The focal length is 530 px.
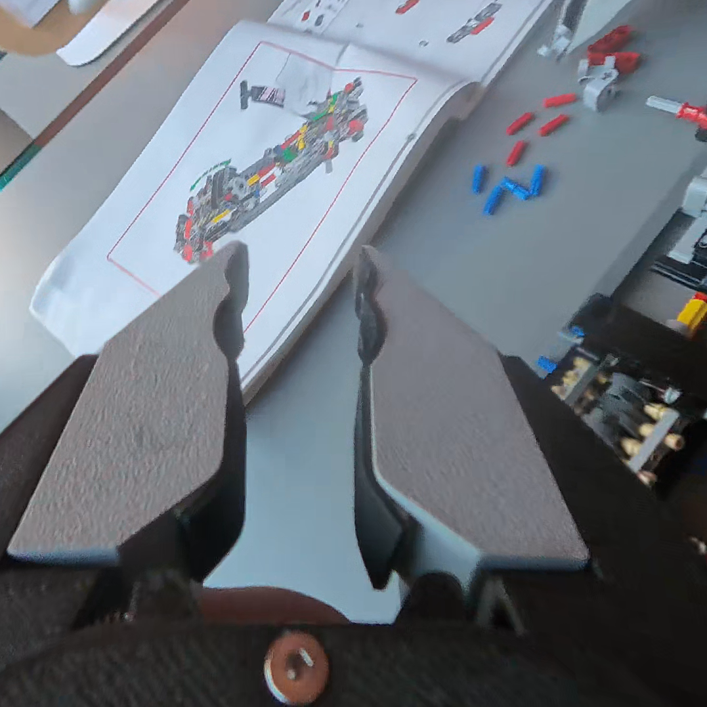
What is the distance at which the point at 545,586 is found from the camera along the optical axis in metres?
0.07

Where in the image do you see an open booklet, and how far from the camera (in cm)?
(286,146), 31.9 cm

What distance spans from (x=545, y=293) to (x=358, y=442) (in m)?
0.20

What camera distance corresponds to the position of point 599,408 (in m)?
0.21

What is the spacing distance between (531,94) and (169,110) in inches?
10.29

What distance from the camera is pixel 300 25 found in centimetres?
36.3

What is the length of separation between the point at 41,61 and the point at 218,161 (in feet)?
0.98

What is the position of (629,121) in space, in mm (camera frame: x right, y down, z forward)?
(139, -120, 274)

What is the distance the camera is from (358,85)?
12.31 inches

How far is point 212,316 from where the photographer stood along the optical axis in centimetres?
10.0

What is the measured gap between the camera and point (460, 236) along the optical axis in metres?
0.28

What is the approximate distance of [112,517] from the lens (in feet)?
0.22

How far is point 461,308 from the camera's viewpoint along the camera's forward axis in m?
0.27

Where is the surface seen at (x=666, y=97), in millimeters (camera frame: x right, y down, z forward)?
(157, -132, 273)

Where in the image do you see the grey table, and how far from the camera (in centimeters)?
(308, 471), 26.0 centimeters
